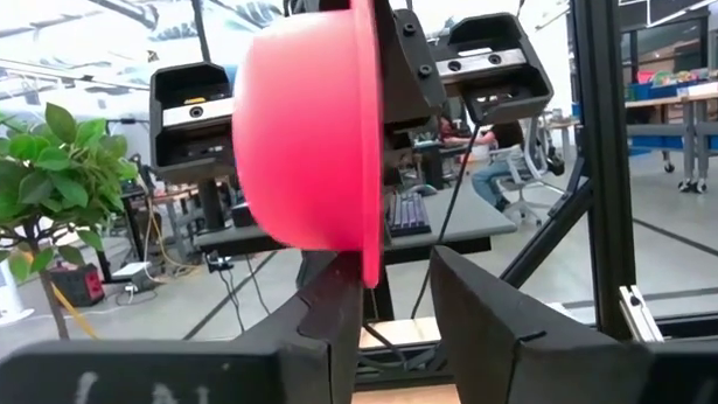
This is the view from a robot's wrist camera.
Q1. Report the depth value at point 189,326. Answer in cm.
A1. Around 284.7 centimetres.

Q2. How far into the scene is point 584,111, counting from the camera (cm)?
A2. It's about 40.9 centimetres away.

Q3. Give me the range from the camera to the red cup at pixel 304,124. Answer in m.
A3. The camera is 0.086 metres from the red cup at pixel 304,124.

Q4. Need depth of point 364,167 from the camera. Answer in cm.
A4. The camera is 8.4 centimetres from point 364,167.

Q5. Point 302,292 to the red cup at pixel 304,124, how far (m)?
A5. Straight line: 0.037 metres.

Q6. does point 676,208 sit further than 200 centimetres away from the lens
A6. yes

